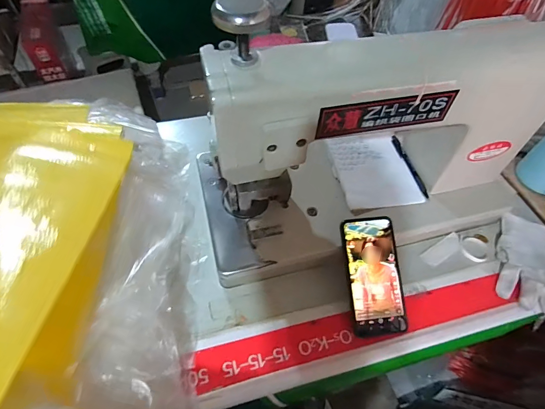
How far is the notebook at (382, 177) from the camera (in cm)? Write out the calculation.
Opposite edges: (326, 141), (426, 200)
Physical span across the view ≈ 20.0 cm
Span in the image = sqrt((426 - 326)^2 + (200 - 141)^2) = 116 px
Focal length ≈ 330 px
Depth = focal length * physical span / span in the image = 330 * 20.0 / 116 = 56.9 cm
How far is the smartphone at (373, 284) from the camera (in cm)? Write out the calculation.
Opposite edges: (365, 217), (382, 335)
Physical span across the view ≈ 17.1 cm
Span in the image = sqrt((382 - 365)^2 + (335 - 217)^2) = 119 px
Depth = focal length * physical span / span in the image = 330 * 17.1 / 119 = 47.4 cm
